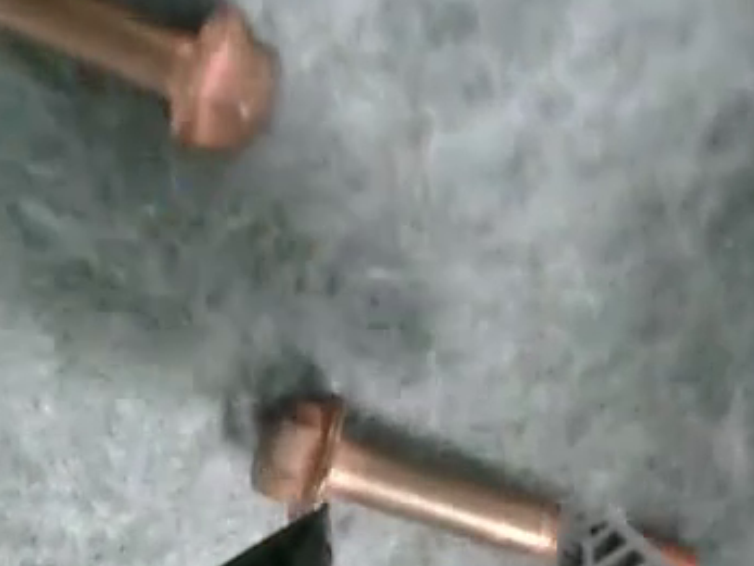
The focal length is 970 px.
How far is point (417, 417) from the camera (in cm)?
15.4
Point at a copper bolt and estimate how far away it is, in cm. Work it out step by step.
Location: (310, 462)
Edges: (259, 445), (543, 496)
Apparent span = sqrt((543 - 259)^2 + (496 - 445)^2) = 289 px
True span: about 4.7 cm
Distance from the camera = focal length * true span / apparent span = 970 * 4.7 / 289 = 15.8 cm
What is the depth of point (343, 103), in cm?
13.8
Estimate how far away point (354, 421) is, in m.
0.154
